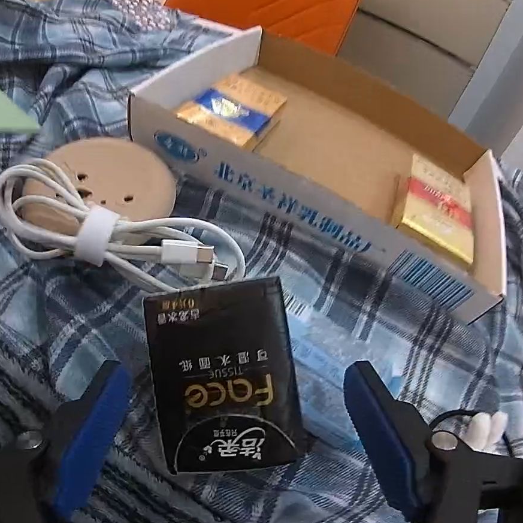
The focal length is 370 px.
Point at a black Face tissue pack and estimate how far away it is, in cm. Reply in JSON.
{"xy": [228, 374], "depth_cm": 11.5}
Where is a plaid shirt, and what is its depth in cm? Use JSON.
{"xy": [69, 319], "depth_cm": 13.7}
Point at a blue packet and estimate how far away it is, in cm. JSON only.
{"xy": [327, 368], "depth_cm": 13.7}
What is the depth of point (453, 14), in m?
0.663
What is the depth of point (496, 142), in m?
0.993
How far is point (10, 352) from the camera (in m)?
0.108
